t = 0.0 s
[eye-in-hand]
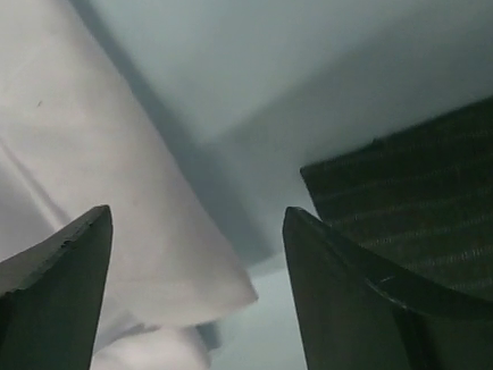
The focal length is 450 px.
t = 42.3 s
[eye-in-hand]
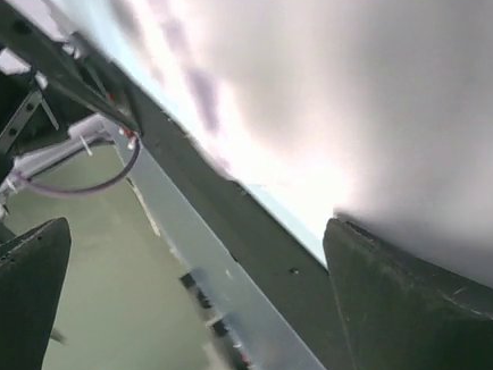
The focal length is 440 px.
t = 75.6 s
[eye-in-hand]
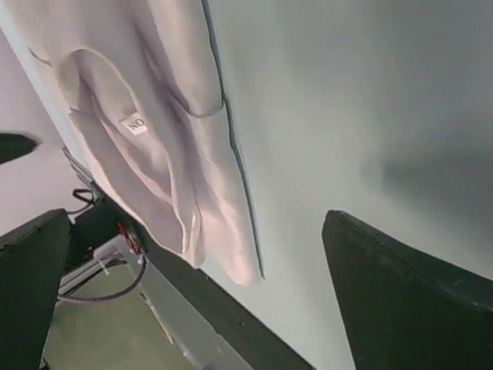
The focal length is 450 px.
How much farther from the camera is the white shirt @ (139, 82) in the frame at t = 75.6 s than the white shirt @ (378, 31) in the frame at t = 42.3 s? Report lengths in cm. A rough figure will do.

12 centimetres

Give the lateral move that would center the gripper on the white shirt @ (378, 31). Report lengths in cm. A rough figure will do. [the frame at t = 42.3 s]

4 centimetres right

